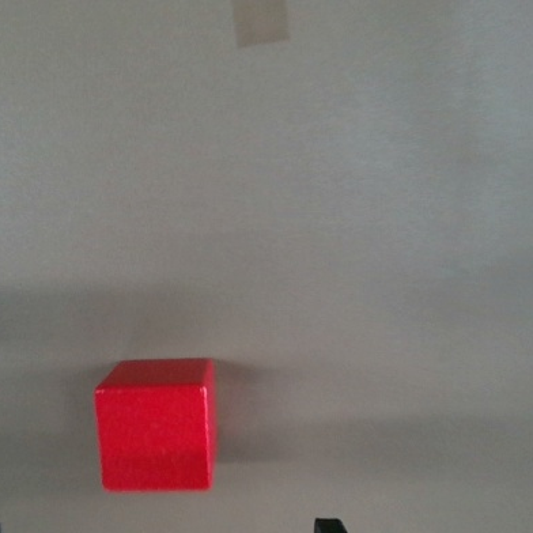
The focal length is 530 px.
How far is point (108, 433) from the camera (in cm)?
23.3
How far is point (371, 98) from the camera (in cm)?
23.7
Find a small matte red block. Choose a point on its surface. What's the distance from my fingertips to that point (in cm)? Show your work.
Where the fingertips would meet: at (161, 531), depth ≈ 16.4 cm
Small matte red block: at (155, 404), depth ≈ 22.9 cm
Ahead = object depth - fingertip depth = 22.9 - 16.4 = 6.5 cm
Right of the fingertips ≈ -0.7 cm
Down from the fingertips ≈ -3.1 cm
Straight-line distance = sqrt(ahead^2 + right^2 + down^2) = sqrt(6.5^2 + (-0.7)^2 + (-3.1)^2) = 7.2 cm
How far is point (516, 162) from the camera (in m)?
0.239
